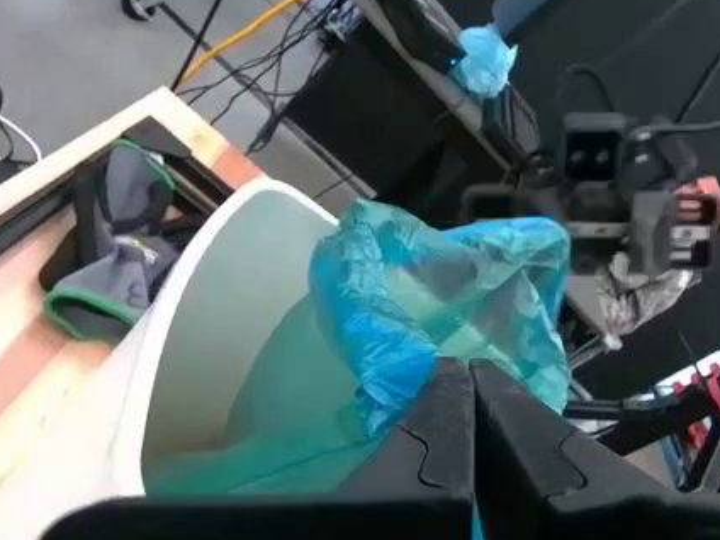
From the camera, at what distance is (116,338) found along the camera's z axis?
0.480 m

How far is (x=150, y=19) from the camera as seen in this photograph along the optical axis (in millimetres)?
2290

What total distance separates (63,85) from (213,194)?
53.63 inches

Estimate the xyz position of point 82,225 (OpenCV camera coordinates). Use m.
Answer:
(-0.240, -0.039, 0.510)

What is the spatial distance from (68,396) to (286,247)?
269 millimetres

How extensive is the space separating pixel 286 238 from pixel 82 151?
40.0cm

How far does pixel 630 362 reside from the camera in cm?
292.3

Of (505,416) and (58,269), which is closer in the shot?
(505,416)

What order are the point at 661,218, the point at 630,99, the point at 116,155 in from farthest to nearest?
the point at 630,99 > the point at 116,155 > the point at 661,218

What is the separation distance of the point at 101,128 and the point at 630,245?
55.0 cm

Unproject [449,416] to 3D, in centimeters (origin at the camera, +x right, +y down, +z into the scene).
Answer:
(1.3, 2.0, 7.5)

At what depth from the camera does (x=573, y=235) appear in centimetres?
40.2

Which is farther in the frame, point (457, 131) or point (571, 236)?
point (457, 131)

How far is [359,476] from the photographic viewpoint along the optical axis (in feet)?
0.201

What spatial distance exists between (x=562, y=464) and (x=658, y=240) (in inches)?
14.50

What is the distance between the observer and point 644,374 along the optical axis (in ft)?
9.661

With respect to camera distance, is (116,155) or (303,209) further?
(116,155)

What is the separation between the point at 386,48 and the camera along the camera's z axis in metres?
0.905

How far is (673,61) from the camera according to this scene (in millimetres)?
2175

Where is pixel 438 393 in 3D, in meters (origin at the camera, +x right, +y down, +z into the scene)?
(0.012, 0.019, 0.084)

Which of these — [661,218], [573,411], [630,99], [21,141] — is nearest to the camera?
[661,218]

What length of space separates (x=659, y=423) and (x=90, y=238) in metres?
0.703

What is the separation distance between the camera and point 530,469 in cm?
6.3
